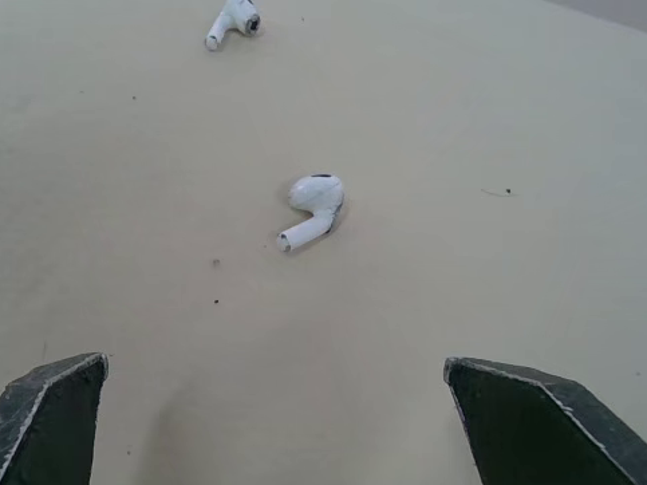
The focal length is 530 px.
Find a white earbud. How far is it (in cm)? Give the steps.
Location: (240, 15)
Opposite edges: (218, 17), (251, 36)
Span in pixels = √((251 − 218)² + (36 − 17)²) = 38 px
Real span ≈ 1.7 cm
Distance from the camera = focal length × real span / span in pixels = 530 × 1.7 / 38 = 23.7 cm
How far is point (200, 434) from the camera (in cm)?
12.0
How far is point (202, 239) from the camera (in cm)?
15.3
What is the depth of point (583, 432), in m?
0.066
